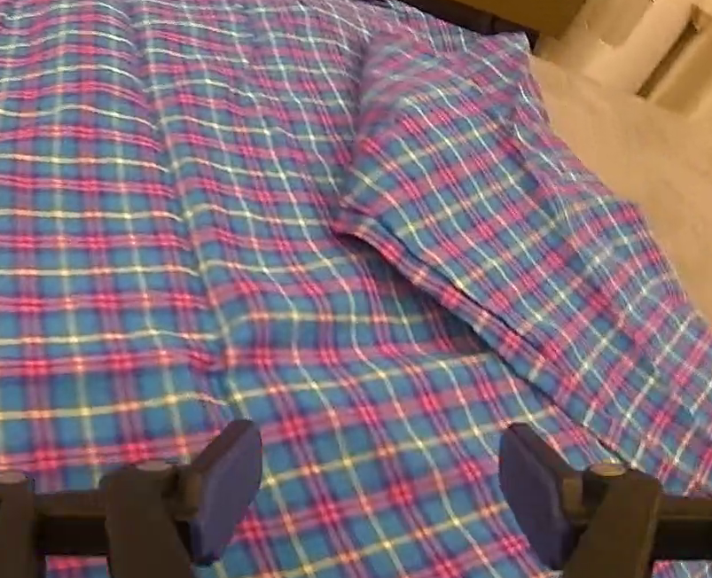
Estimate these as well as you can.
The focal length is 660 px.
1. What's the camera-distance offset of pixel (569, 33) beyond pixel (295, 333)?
About 1653mm.
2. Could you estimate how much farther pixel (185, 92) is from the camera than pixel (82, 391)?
About 120mm.
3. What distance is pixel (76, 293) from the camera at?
About 215mm.
